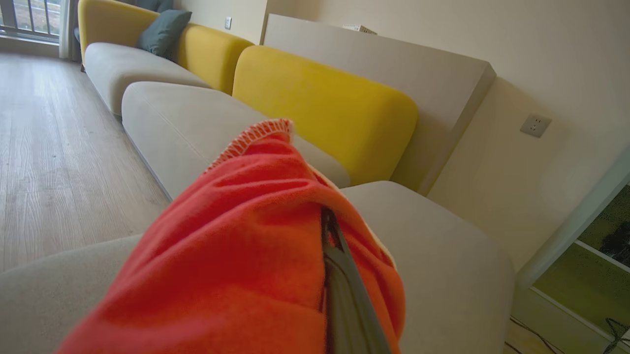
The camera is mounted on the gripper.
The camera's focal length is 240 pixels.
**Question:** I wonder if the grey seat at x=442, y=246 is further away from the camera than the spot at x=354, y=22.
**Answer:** No.

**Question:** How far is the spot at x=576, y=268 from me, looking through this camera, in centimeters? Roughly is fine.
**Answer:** 89 centimeters.

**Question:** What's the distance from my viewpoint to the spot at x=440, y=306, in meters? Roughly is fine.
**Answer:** 0.43 meters.

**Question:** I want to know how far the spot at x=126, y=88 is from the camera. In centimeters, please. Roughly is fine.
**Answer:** 131 centimeters.

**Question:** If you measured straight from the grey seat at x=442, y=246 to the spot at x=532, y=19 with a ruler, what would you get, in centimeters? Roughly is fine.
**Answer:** 114 centimeters.

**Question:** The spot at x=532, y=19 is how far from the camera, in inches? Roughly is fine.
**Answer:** 40 inches.

